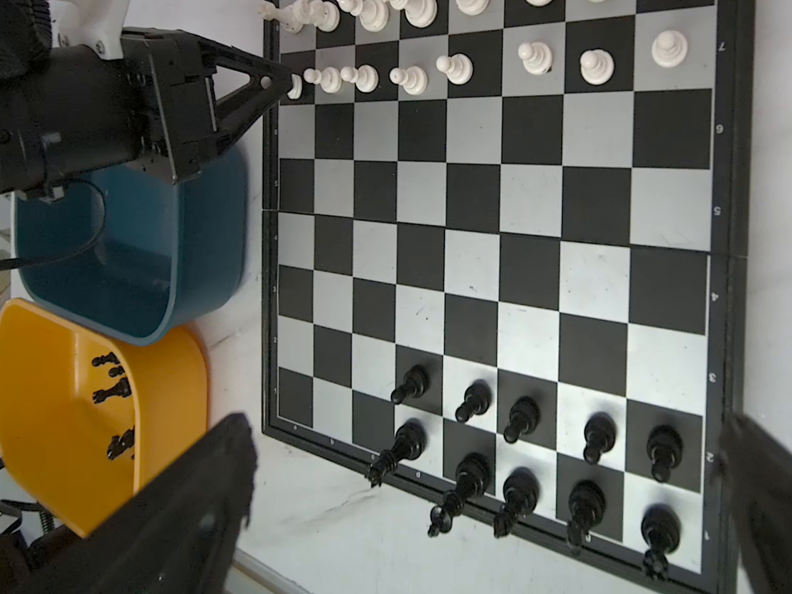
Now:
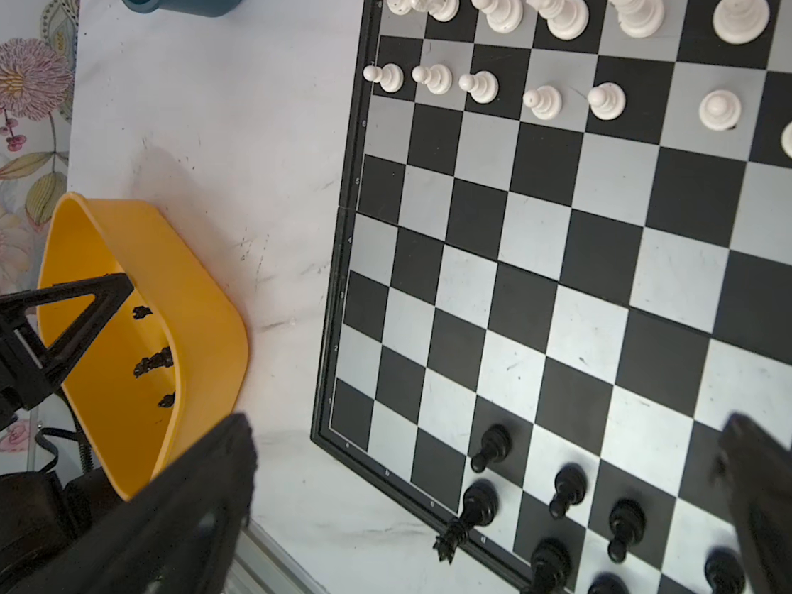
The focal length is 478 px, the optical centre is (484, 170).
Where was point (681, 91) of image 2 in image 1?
[510, 50]
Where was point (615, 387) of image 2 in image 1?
[499, 303]
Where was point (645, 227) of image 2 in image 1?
[501, 164]
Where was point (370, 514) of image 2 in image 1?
[326, 494]
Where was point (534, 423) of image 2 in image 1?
[444, 354]
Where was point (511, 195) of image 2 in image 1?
[399, 164]
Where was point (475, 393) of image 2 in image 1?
[394, 343]
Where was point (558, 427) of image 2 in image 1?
[462, 352]
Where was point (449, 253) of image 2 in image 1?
[358, 226]
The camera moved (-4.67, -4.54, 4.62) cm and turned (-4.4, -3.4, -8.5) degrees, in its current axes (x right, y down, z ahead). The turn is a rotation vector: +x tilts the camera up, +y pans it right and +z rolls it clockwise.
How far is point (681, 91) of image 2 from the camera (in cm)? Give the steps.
Same point in image 1: (510, 50)
Lens distortion: small, but non-square pixels can throw off triangulation
Depth by eye ~ 21.2 cm
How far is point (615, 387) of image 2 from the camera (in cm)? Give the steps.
Same point in image 1: (499, 303)
Lens distortion: small, but non-square pixels can throw off triangulation
Depth by eye ~ 22.8 cm
